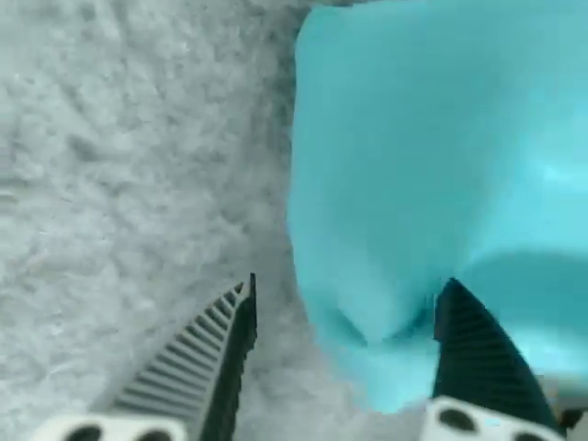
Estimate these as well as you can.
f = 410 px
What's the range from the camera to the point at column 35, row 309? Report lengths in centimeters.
18.2
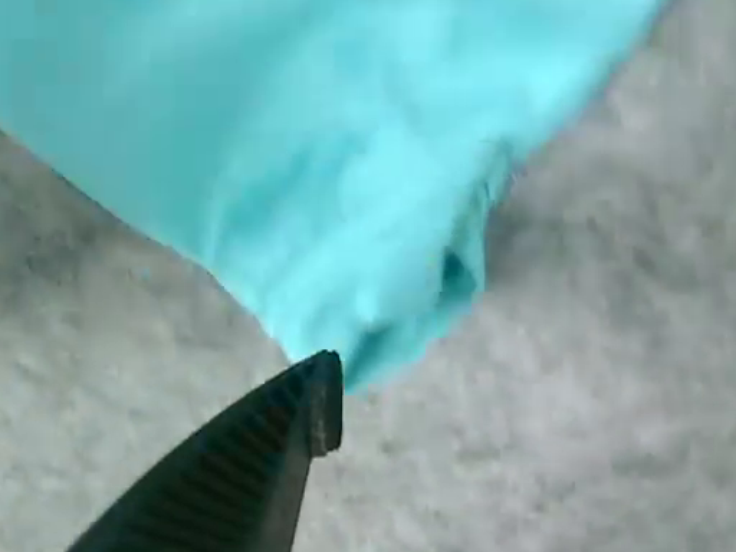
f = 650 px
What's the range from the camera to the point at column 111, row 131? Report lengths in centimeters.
15.5
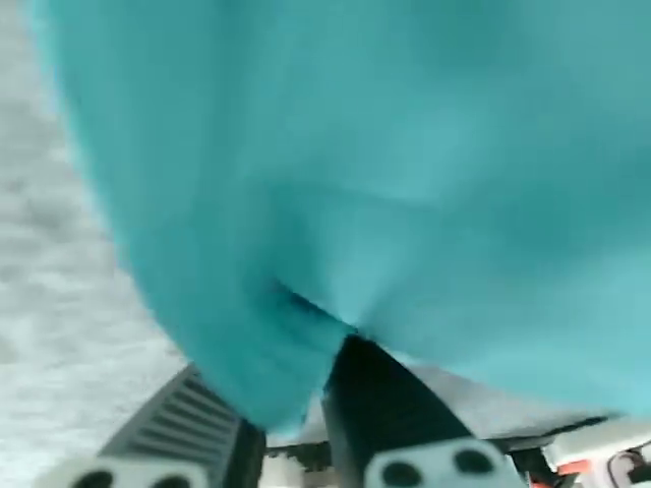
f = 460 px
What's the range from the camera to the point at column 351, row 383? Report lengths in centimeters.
9.9
